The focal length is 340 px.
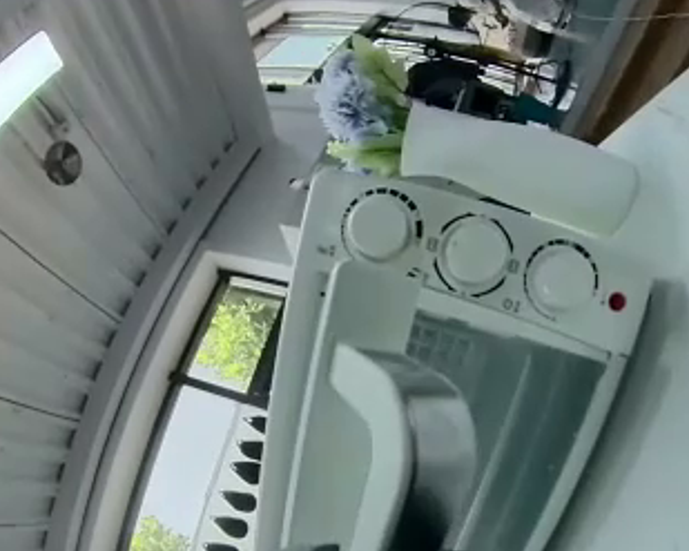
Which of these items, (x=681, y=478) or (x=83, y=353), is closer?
(x=681, y=478)

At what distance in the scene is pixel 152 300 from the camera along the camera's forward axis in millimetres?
2346

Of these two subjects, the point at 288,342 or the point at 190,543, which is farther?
the point at 190,543

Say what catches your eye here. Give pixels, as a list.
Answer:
- white door handle [389,458]

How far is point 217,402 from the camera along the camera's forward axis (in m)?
2.298

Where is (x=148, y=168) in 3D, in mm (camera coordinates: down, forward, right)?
(-803, 2330, -1354)

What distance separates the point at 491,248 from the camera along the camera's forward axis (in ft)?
0.670

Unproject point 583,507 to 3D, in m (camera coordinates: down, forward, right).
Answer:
(0.177, 0.186, 0.195)

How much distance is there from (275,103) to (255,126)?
2.510 feet

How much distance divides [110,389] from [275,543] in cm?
236.1

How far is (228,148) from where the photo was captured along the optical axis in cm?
319.2

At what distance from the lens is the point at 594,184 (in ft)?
0.972

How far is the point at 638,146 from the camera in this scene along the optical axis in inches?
11.38

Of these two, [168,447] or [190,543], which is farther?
[168,447]

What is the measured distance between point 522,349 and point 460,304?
67 mm

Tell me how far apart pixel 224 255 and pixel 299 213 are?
0.844 metres

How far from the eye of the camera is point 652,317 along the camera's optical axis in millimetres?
202

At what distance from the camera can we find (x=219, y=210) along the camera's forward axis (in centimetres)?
289.8
